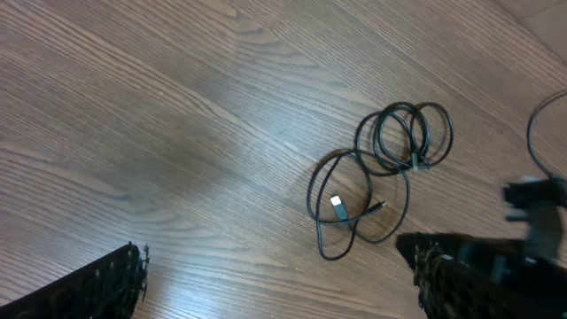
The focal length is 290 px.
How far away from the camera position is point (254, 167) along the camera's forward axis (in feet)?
1.358

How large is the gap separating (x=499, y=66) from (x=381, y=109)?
0.235 meters

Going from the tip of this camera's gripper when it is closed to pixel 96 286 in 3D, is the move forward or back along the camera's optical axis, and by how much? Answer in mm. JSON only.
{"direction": "back", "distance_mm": 22}

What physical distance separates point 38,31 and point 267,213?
1.197 feet

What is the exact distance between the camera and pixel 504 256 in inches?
9.15

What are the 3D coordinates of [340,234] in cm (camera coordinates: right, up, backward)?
(8.8, -11.7, -45.5)

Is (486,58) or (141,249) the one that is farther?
(486,58)

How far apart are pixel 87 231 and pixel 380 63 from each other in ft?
1.568

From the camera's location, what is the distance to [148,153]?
38.1 cm

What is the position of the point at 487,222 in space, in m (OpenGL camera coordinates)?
(0.367, -0.113, -0.516)

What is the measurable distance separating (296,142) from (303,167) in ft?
0.127

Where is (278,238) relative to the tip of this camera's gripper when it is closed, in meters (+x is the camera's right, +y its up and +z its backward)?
(-0.008, -0.084, -0.338)

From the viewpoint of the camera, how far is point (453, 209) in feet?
1.629

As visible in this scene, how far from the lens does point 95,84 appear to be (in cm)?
35.9

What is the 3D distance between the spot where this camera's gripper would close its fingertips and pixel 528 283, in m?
0.253

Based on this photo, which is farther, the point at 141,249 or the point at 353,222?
the point at 353,222

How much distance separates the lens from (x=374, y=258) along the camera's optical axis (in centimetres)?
47.3

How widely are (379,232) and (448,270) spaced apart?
16.23 inches

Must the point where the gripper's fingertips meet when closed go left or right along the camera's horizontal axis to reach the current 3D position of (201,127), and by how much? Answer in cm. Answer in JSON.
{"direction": "left", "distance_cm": 11.3}

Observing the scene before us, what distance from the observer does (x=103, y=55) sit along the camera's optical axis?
0.358 meters

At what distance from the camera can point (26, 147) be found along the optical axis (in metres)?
0.350

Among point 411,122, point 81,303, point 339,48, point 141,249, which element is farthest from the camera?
point 411,122

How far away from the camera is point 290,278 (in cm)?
44.5

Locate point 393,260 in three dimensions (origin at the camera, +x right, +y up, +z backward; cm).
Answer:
(18.3, -16.7, -48.1)

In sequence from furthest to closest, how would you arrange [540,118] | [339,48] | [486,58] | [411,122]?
[540,118] → [486,58] → [411,122] → [339,48]

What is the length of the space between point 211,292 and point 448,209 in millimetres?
413

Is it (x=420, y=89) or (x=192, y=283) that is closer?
(x=192, y=283)
